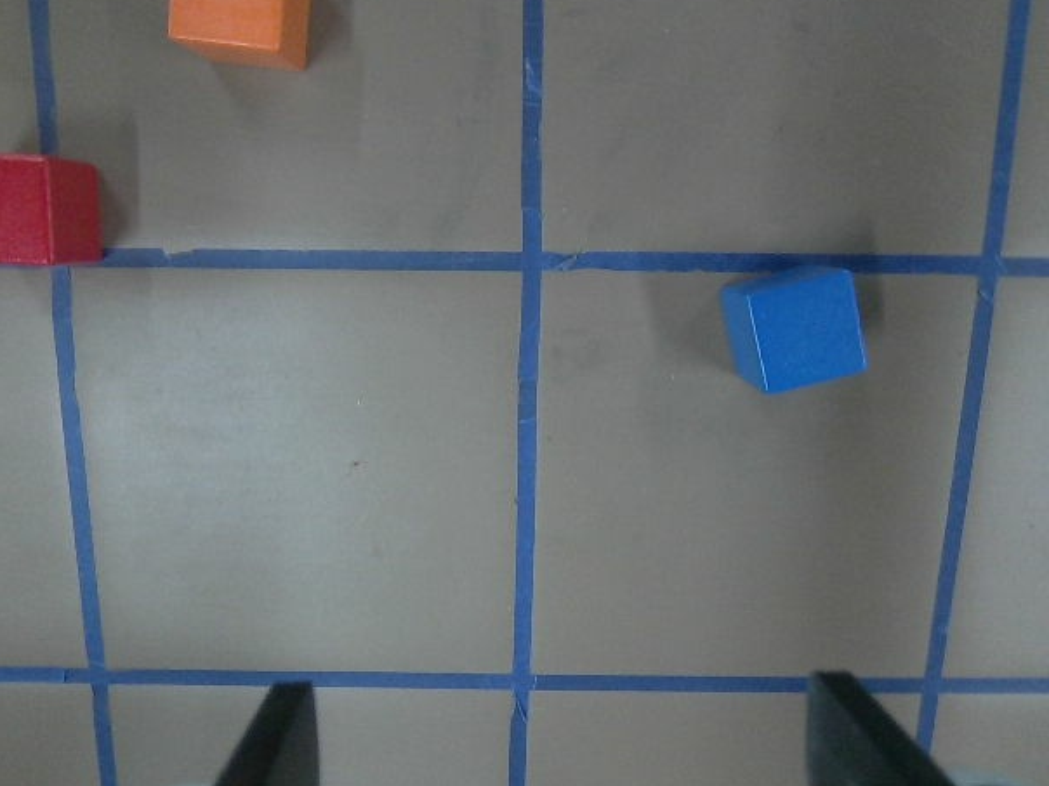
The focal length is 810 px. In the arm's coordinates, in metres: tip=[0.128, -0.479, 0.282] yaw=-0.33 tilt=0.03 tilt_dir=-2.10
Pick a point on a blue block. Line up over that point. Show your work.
Blue block: at (792, 321)
Going straight down, the gripper lands at: (522, 439)
Error right in the picture ≈ 0.125 m
Error up in the picture ≈ 0.064 m
Picture right, in the arm's axes = (cos(yaw), sin(yaw)) = (cos(-0.33), sin(-0.33)) = (0.946, -0.324)
Picture up, in the arm's axes = (-sin(yaw), cos(yaw)) = (0.324, 0.946)
Move = error right × picture right + error up × picture up = 0.125 × (0.946, -0.324) + 0.064 × (0.324, 0.946) = (0.139, 0.020) m
Goal = tip + move = (0.128, -0.479) + (0.139, 0.020) = (0.267, -0.459) m
Length of the move = √(0.139² + 0.020²) = 0.140 m
Lined up already (within 0.02 m)? 0.140 ≥ 0.02, so no
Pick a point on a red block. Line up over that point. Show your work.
Red block: at (16, 209)
Going straight down, the gripper lands at: (522, 439)
Error right in the picture ≈ -0.231 m
Error up in the picture ≈ 0.122 m
Picture right, in the arm's axes = (cos(yaw), sin(yaw)) = (cos(-0.33), sin(-0.33)) = (0.946, -0.324)
Picture up, in the arm's axes = (-sin(yaw), cos(yaw)) = (0.324, 0.946)
Move = error right × picture right + error up × picture up = -0.231 × (0.946, -0.324) + 0.122 × (0.324, 0.946) = (-0.179, 0.190) m
Goal = tip + move = (0.128, -0.479) + (-0.179, 0.190) = (-0.051, -0.289) m
Length of the move = √((-0.179)² + 0.190²) = 0.261 m
Lined up already (within 0.02 m)? 0.261 ≥ 0.02, so no
